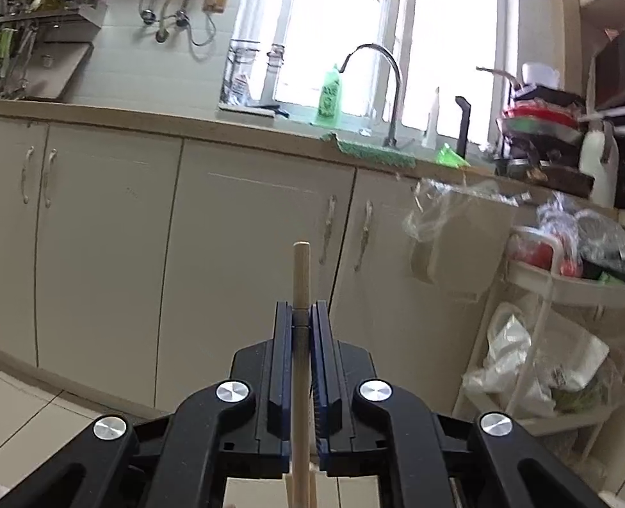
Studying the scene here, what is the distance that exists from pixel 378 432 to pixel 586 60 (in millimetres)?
1810

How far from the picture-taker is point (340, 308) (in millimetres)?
857

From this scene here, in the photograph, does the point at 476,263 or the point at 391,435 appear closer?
the point at 391,435

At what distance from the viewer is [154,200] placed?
2.670 feet

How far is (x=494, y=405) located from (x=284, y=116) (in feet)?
3.746

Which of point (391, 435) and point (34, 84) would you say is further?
point (34, 84)

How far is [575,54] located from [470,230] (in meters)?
1.208

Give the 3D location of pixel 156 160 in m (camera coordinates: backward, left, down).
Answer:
(-0.797, 0.340, -0.200)

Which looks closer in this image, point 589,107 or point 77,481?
point 77,481

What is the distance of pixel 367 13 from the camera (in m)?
1.387

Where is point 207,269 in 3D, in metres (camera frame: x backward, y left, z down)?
(-0.844, 0.228, 0.036)

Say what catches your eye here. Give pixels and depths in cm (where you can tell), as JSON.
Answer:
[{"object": "wooden chopstick", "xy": [300, 373]}, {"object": "sink counter", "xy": [276, 134], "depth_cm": 79.1}]

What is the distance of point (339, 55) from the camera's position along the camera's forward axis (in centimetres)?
140.8

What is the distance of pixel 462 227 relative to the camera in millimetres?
697

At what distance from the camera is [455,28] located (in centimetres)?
138.2

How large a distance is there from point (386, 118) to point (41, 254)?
4.040ft

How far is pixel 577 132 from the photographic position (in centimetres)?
100.0

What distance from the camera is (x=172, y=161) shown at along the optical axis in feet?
2.622
